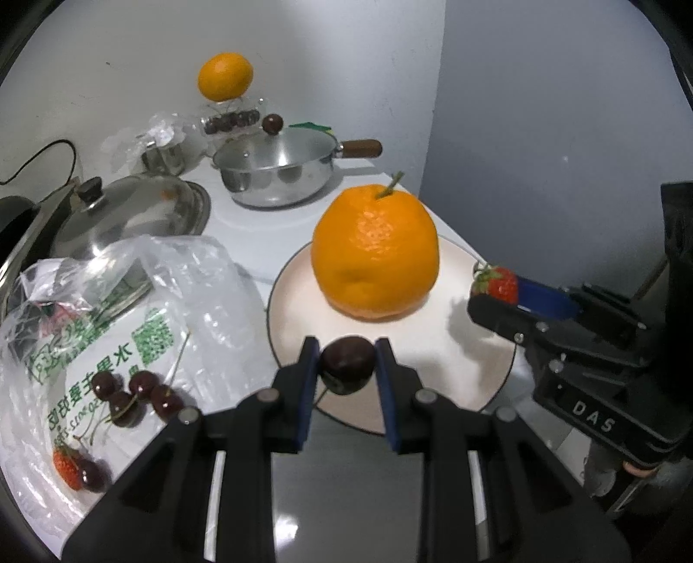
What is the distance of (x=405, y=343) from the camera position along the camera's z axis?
0.191 metres

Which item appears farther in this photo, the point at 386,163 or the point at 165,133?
the point at 386,163

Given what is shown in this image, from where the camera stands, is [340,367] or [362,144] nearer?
[340,367]

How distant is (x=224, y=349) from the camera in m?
0.146

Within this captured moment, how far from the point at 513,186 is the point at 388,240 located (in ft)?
1.129

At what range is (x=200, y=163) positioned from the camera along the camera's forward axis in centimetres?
45.1

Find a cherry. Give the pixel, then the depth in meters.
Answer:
[347,363], 0.105 meters

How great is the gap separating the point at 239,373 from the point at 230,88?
1.354 ft

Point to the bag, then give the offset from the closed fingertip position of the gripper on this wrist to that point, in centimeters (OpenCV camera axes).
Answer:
(130, 303), offset (-22.2, -1.1, 7.8)

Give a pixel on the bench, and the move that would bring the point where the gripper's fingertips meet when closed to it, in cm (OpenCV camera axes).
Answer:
[260,225], offset (-10.0, -10.0, 17.0)

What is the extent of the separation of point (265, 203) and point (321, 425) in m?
0.255

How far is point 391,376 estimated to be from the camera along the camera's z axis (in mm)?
90

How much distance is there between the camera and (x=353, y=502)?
12.1 centimetres

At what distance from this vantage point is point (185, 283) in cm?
17.0

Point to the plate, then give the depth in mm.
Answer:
(449,368), 176 mm

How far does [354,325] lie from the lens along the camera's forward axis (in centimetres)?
20.0

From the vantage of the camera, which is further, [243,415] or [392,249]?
[392,249]

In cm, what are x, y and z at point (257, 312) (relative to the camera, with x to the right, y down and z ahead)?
(-5.8, 2.1, 17.0)

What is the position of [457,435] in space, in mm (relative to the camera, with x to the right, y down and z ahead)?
(30, 42, 58)

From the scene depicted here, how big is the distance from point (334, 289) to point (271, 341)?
5.2cm

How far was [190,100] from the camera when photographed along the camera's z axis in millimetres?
391
